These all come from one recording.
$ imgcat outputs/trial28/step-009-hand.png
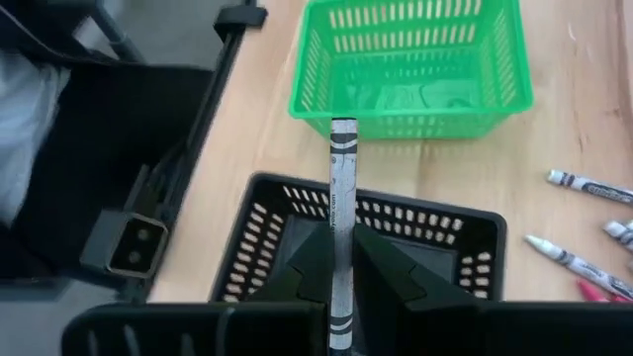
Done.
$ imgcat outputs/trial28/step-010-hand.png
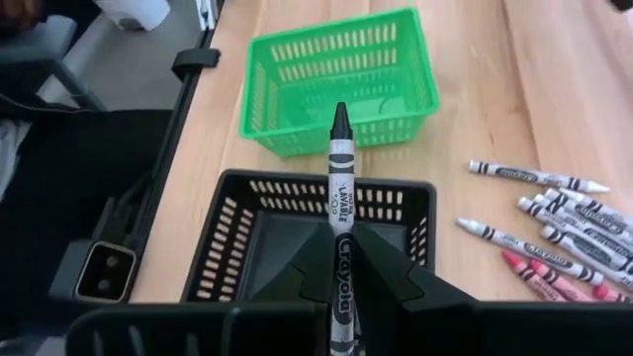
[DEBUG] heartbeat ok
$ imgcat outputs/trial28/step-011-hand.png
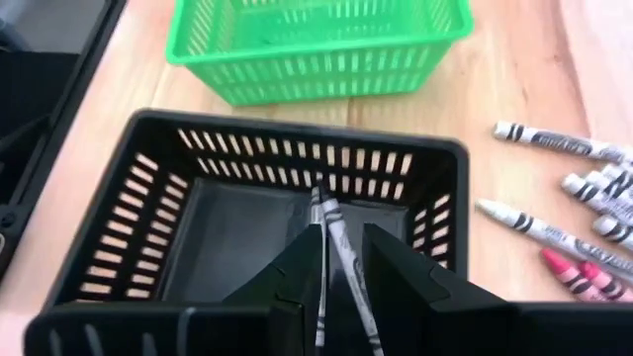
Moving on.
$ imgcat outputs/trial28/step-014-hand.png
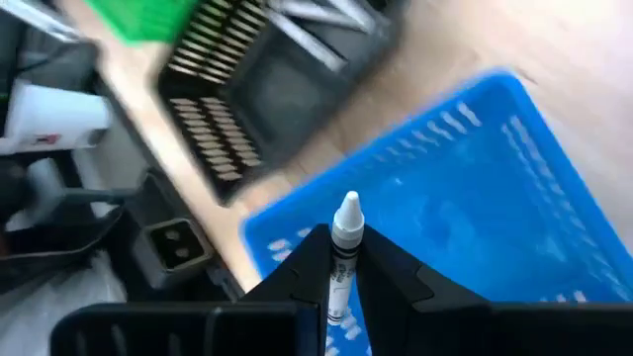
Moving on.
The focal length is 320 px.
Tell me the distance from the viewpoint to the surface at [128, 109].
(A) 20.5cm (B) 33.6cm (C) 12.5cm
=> (B) 33.6cm
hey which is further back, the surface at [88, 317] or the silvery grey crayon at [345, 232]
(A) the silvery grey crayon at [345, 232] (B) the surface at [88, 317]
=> (A) the silvery grey crayon at [345, 232]
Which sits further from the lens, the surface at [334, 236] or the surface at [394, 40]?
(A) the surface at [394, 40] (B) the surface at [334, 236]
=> (A) the surface at [394, 40]
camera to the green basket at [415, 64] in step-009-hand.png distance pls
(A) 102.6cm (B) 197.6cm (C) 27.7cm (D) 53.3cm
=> (C) 27.7cm
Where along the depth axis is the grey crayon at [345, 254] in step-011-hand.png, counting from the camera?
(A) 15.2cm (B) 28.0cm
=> (A) 15.2cm
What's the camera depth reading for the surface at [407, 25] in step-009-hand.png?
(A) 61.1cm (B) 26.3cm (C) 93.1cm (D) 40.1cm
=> (B) 26.3cm
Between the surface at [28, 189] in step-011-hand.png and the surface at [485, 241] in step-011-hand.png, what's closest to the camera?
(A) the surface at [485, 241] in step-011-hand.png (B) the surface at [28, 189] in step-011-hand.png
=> (A) the surface at [485, 241] in step-011-hand.png
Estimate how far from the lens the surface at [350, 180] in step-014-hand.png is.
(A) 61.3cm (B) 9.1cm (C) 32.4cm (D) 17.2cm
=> (D) 17.2cm
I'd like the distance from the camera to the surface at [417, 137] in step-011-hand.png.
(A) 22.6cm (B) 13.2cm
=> (B) 13.2cm
